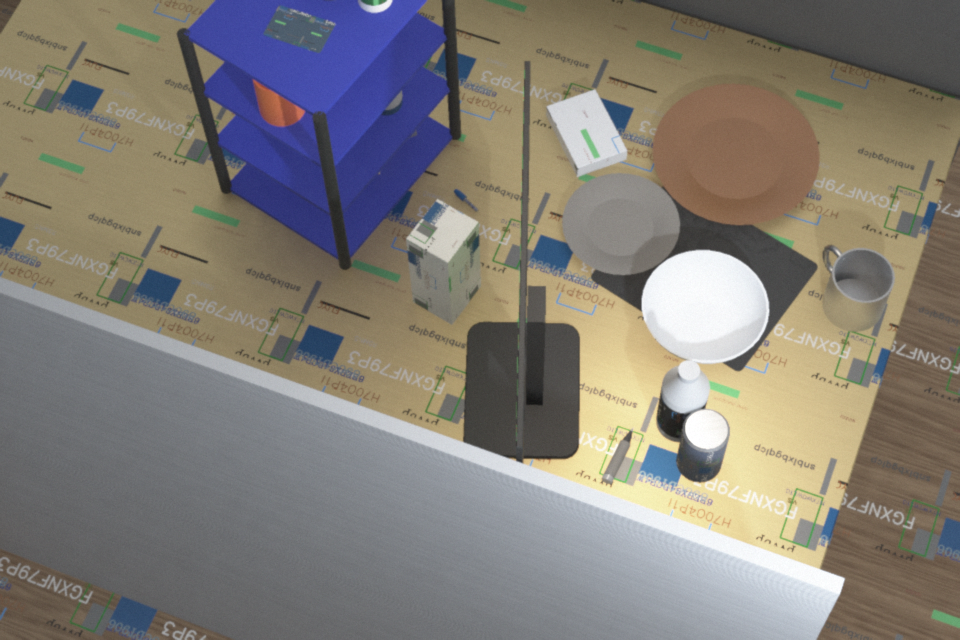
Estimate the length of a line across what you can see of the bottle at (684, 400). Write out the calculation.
Real size ≈ 6.4 cm
Opposite edges: (660, 396), (705, 405)
Size in pixels = sqrt((705 - 660)^2 + (405 - 396)^2) = 46 px
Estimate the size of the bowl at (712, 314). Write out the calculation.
Real size ≈ 18.1 cm
Opposite edges: (662, 263), (747, 349)
Size in pixels = sqrt((747 - 662)^2 + (349 - 263)^2) = 121 px
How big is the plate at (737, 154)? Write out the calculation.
Real size ≈ 26.1 cm
Opposite edges: (653, 154), (819, 154)
Size in pixels = 819 - 653 = 166 px
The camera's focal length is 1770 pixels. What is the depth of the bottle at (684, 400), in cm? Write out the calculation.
Depth = focal length * real size / size in pixels = 1770 * 6.4 / 46 = 246.3 cm
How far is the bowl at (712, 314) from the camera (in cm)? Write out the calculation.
Depth = focal length * real size / size in pixels = 1770 * 18.1 / 121 = 264.8 cm
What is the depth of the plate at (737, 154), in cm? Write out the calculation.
Depth = focal length * real size / size in pixels = 1770 * 26.1 / 166 = 278.3 cm
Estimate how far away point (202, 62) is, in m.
2.914
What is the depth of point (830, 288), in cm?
262.6
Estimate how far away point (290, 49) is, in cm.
242.2
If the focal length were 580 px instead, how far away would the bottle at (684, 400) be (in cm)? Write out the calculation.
Depth = focal length * real size / size in pixels = 580 * 6.4 / 46 = 80.7 cm
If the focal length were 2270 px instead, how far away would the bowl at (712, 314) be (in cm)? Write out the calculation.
Depth = focal length * real size / size in pixels = 2270 * 18.1 / 121 = 339.6 cm
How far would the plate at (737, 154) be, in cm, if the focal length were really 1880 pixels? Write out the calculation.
Depth = focal length * real size / size in pixels = 1880 * 26.1 / 166 = 295.6 cm
